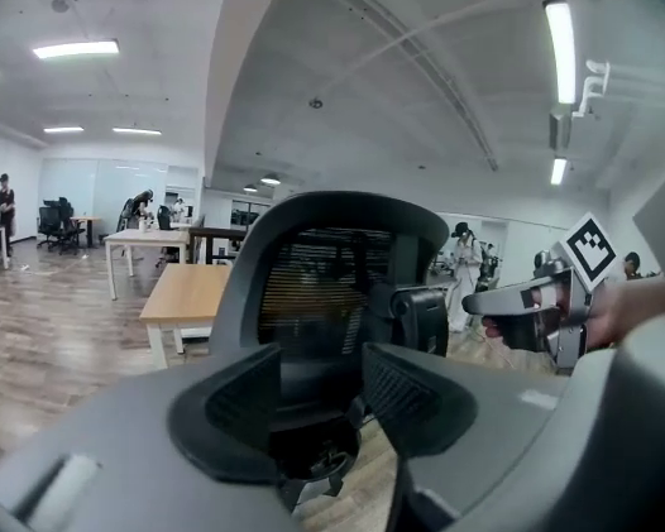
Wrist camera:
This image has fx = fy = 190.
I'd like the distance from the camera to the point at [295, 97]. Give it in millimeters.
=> 2678 mm.
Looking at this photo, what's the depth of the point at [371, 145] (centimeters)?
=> 435.2 cm.
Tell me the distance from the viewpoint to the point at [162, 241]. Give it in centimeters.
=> 182.3 cm.
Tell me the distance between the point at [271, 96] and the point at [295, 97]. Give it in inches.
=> 17.6 in.
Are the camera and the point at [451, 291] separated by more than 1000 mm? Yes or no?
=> Yes.
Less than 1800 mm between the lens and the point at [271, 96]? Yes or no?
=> No.
